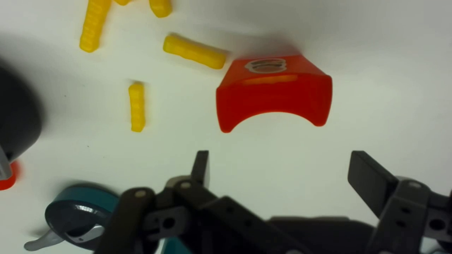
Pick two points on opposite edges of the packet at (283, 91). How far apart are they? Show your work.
Physical size: about 7.6 cm
Edge pixels: (216, 96), (332, 89)
Size in the image = sqrt((332 - 216)^2 + (96 - 89)^2) = 116 px
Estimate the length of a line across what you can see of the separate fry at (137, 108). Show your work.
Physical size: about 5.3 cm
Edge pixels: (136, 81), (138, 132)
Size in the image = sqrt((138 - 136)^2 + (132 - 81)^2) = 51 px
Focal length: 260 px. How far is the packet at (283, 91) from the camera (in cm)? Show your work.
Depth = focal length * physical size / size in the image = 260 * 7.6 / 116 = 17.0 cm
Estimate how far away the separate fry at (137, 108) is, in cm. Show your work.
Depth = focal length * physical size / size in the image = 260 * 5.3 / 51 = 27.0 cm
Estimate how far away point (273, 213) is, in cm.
35.0
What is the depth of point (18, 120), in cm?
24.4
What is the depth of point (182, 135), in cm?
28.5
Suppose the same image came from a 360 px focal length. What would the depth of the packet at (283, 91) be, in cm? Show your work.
Depth = focal length * physical size / size in the image = 360 * 7.6 / 116 = 23.6 cm
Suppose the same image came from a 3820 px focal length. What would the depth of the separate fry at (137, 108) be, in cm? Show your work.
Depth = focal length * physical size / size in the image = 3820 * 5.3 / 51 = 397.0 cm
